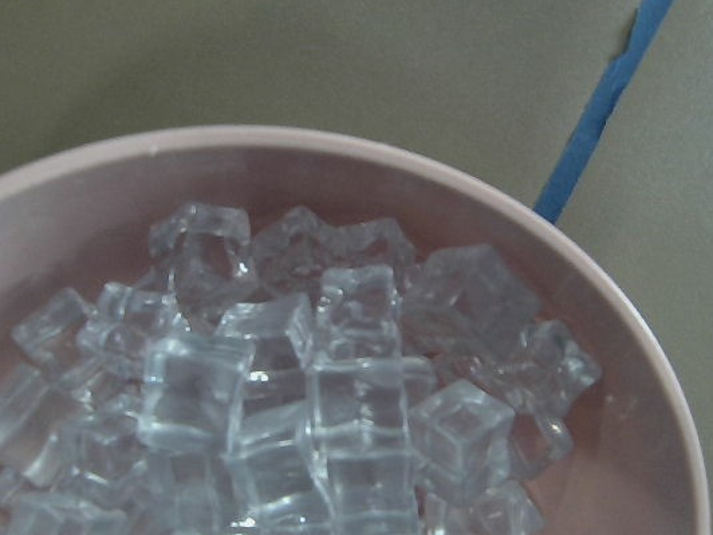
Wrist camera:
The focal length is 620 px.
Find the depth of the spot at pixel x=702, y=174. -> roughly 226 millimetres
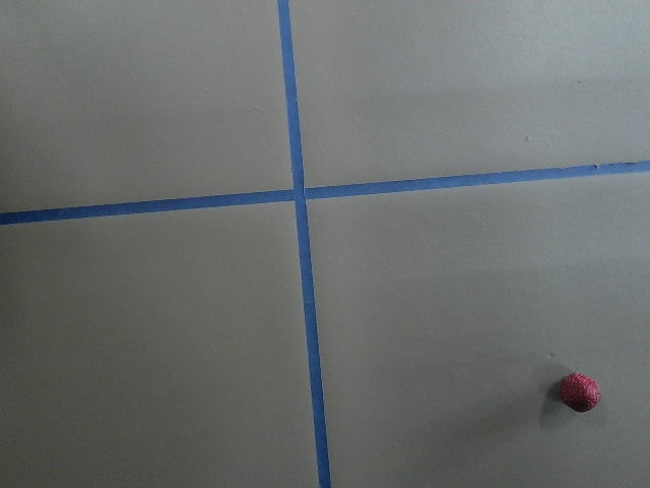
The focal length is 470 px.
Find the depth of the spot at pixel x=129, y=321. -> roughly 399 millimetres
